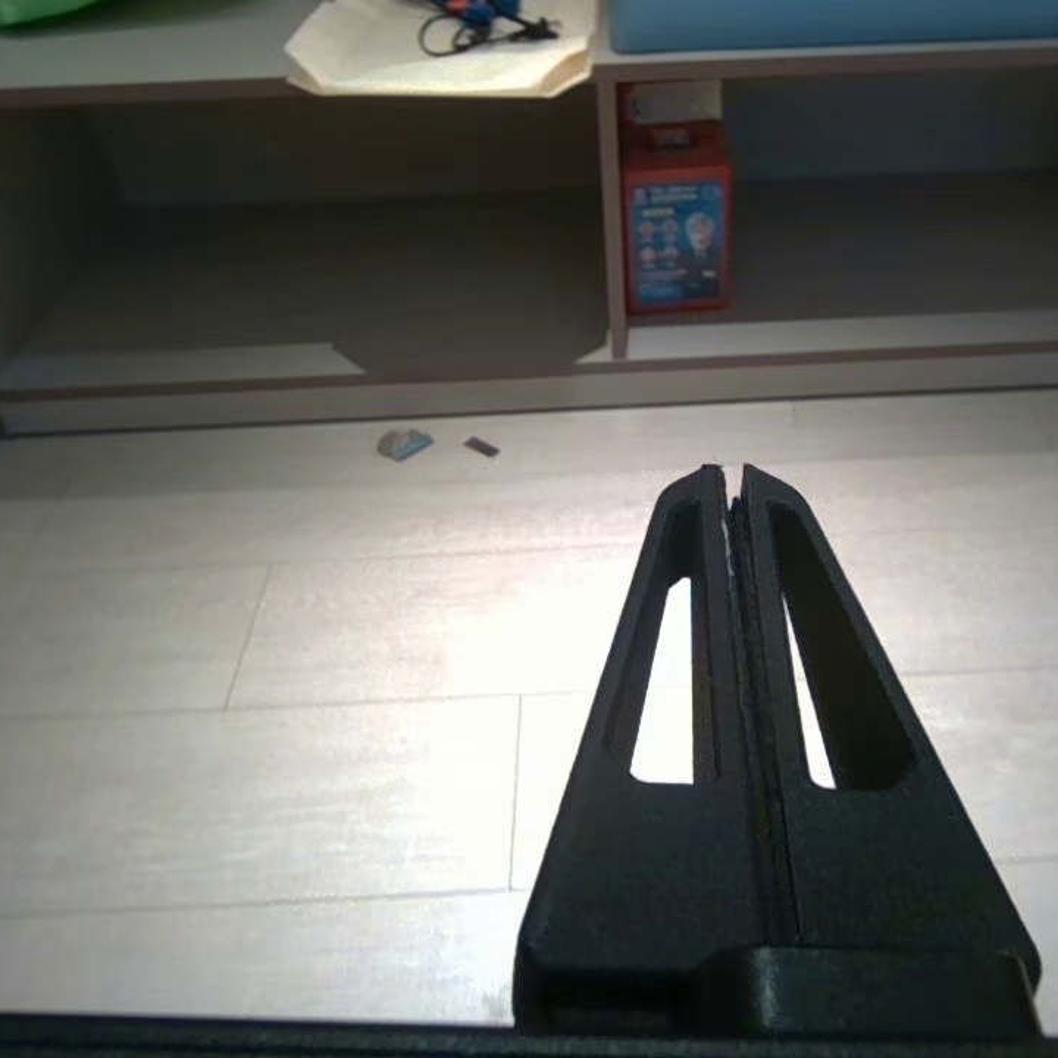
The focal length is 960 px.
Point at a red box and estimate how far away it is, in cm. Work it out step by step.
Pixel: (678, 166)
Opposite edges: (674, 124), (681, 311)
Size in pixels = √((681 − 674)² + (311 − 124)²) = 187 px
Physical size ≈ 22.6 cm
Depth = focal length × physical size ÷ size in pixels = 960 × 22.6 ÷ 187 = 116.0 cm
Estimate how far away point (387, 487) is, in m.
1.13
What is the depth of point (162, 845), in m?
0.81
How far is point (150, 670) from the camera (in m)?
0.94
